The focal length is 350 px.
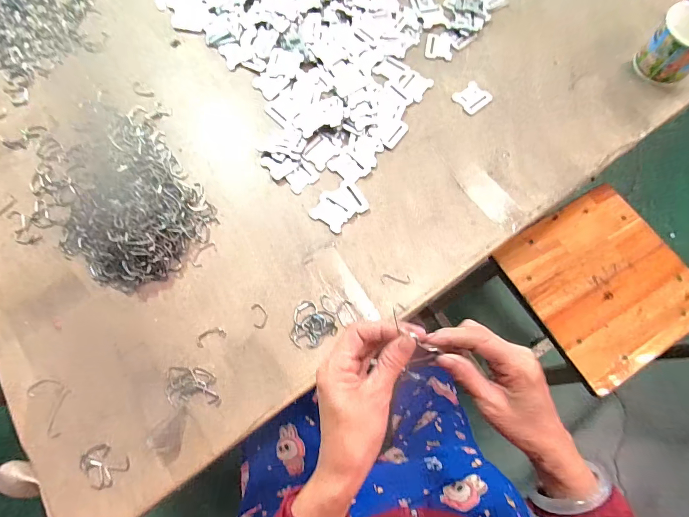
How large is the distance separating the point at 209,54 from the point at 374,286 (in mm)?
477

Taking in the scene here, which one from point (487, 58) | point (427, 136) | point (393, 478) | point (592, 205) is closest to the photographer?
point (393, 478)

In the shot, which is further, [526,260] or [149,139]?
[526,260]

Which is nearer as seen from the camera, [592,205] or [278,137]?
[278,137]

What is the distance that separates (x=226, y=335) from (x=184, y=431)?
113 millimetres

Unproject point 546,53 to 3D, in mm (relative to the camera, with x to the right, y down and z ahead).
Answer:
(335, -339, 580)

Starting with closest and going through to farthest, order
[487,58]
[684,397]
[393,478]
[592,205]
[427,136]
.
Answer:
[393,478] < [427,136] < [487,58] < [592,205] < [684,397]

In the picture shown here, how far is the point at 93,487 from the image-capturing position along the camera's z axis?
0.379 m

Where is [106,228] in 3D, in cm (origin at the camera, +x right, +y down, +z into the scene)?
(-28.5, -3.6, 42.0)

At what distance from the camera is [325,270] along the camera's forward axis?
1.513 ft

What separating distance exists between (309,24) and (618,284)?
2.295ft

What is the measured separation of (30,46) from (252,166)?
1.480 ft

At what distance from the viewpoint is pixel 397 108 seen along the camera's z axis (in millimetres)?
543

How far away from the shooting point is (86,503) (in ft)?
1.226

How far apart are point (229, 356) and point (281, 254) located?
0.143 m

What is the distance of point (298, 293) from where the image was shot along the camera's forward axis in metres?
0.450

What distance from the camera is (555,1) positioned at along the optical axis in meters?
0.616

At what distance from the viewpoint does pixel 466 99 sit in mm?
552

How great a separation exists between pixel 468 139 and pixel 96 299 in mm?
558

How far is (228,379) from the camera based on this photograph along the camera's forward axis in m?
0.417

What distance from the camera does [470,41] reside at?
594 millimetres

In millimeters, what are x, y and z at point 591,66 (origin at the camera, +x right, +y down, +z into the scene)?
(402, -313, 569)

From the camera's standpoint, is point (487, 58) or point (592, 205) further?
point (592, 205)
